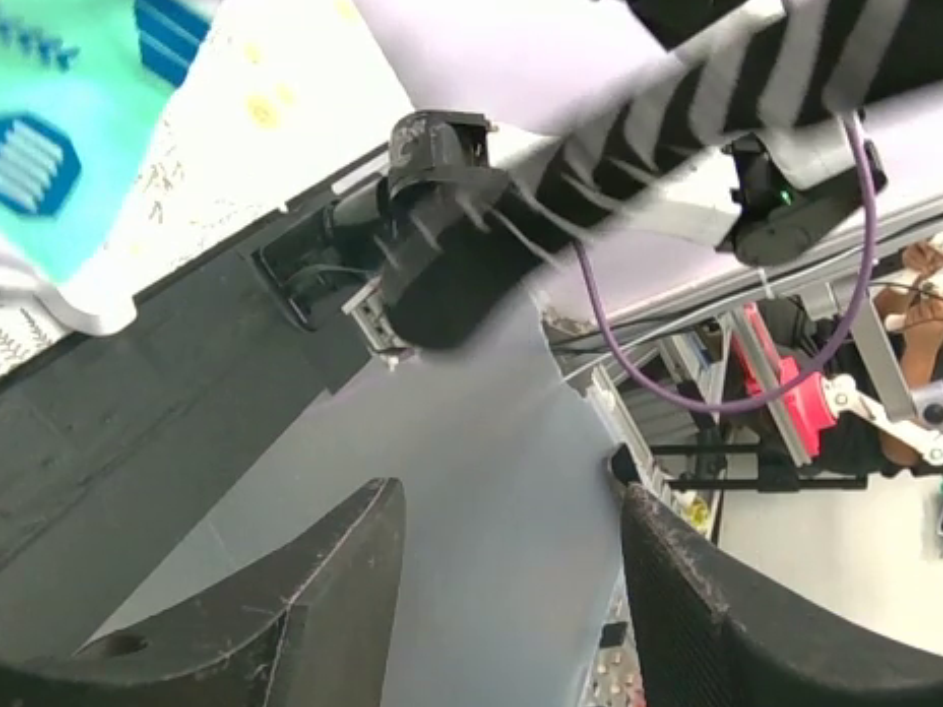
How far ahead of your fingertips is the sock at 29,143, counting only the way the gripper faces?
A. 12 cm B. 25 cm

B

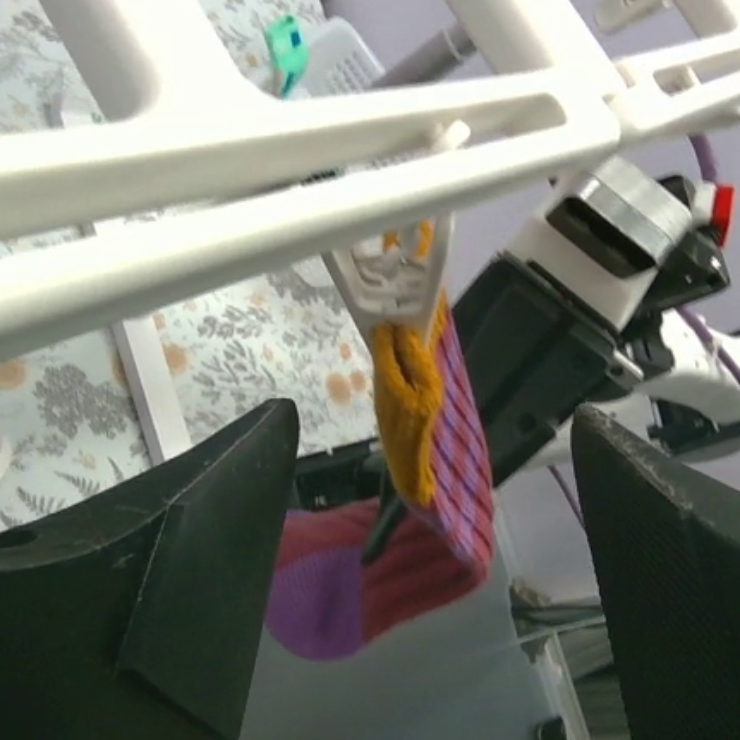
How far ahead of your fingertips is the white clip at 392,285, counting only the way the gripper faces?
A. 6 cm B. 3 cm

B

